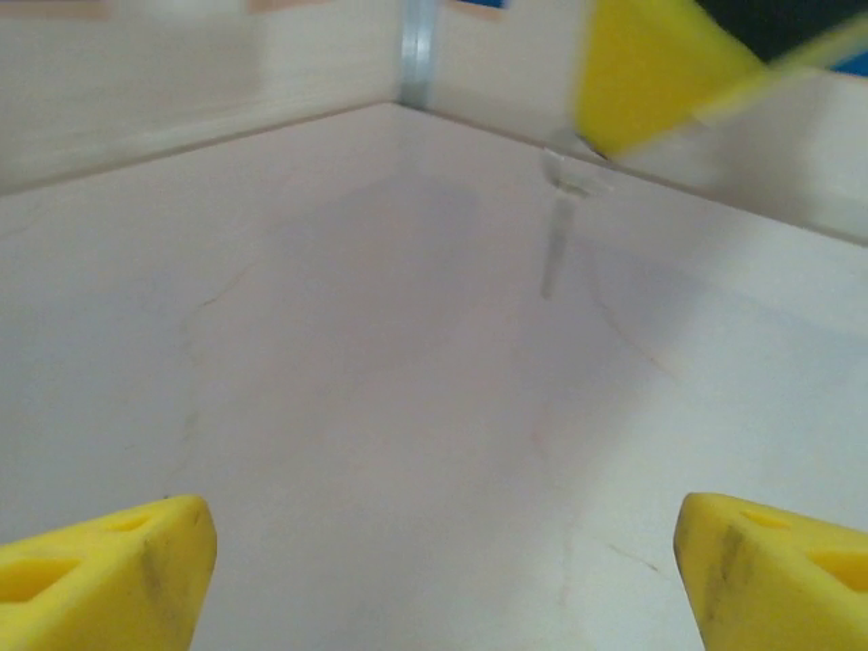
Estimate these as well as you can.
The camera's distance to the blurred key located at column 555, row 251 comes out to 0.423 meters.
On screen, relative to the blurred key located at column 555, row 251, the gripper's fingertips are lower.
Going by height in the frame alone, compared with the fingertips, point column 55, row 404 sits higher.
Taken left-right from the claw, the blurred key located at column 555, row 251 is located 0.091 meters right.
